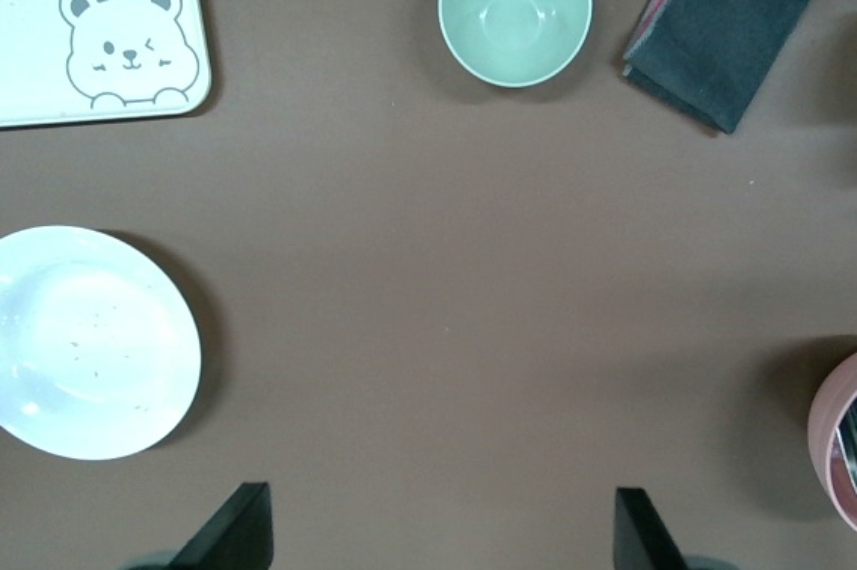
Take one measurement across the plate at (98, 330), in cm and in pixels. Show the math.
Actual size: about 21.9 cm
Edges: (100, 232), (100, 459)
Size in the image = 459 - 232 = 227 px
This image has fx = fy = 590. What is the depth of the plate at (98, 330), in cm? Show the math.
Depth = focal length * actual size / size in the image = 590 * 21.9 / 227 = 56.9 cm
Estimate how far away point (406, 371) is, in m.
0.574
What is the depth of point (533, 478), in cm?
59.9
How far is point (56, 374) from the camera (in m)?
0.565
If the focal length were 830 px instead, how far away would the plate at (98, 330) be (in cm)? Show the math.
Depth = focal length * actual size / size in the image = 830 * 21.9 / 227 = 80.1 cm
